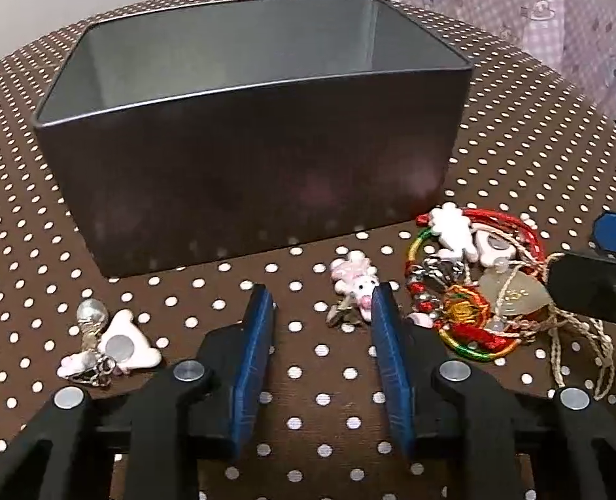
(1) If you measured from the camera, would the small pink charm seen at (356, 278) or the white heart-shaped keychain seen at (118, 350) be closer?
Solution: The white heart-shaped keychain.
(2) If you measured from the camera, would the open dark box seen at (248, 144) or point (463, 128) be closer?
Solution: The open dark box seen at (248, 144).
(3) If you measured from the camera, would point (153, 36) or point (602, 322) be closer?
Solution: Point (602, 322).
